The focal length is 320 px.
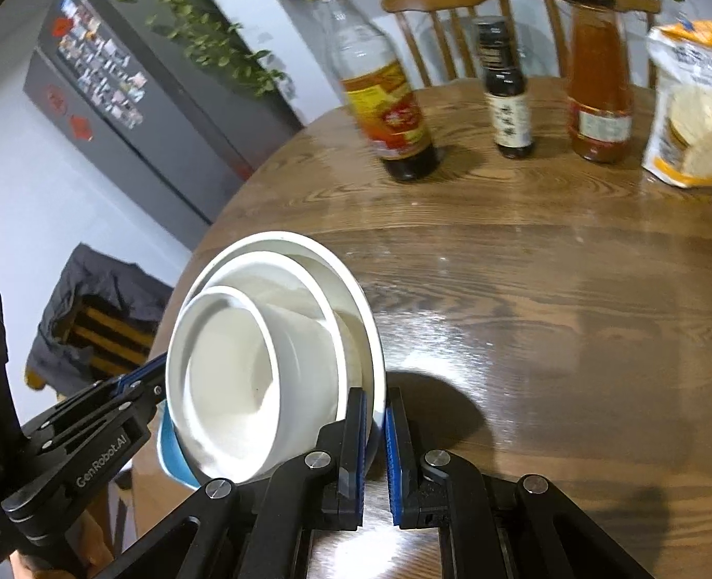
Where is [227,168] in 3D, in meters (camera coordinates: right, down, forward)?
(-0.488, -0.465, 1.085)

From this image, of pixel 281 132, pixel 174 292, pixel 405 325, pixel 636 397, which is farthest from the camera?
pixel 281 132

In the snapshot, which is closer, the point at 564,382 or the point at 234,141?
the point at 564,382

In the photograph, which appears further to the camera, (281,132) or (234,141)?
(281,132)

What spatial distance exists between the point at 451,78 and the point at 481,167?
898 mm

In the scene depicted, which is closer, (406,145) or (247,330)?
(247,330)

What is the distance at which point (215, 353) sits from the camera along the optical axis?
150 millimetres

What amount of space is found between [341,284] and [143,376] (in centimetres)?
12.3

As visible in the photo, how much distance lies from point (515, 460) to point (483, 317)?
0.356 feet

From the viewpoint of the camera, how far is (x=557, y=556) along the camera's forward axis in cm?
3.6

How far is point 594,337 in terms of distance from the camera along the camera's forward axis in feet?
0.596

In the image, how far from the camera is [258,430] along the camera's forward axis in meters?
0.141

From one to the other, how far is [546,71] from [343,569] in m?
1.483

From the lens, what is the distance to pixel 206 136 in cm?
96.7

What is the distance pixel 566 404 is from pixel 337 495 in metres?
0.179

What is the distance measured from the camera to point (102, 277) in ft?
2.363

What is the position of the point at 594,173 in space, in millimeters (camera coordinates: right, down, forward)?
(243, -126, 247)

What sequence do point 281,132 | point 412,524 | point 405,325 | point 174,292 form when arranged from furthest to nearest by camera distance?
point 281,132 → point 174,292 → point 405,325 → point 412,524

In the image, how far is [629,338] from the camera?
0.548ft

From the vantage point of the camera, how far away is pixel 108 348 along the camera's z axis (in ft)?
2.410

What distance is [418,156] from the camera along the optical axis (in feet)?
1.028

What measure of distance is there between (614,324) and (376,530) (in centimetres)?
22.8

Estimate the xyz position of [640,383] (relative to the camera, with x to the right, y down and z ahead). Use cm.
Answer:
(19.6, 6.0, 14.8)
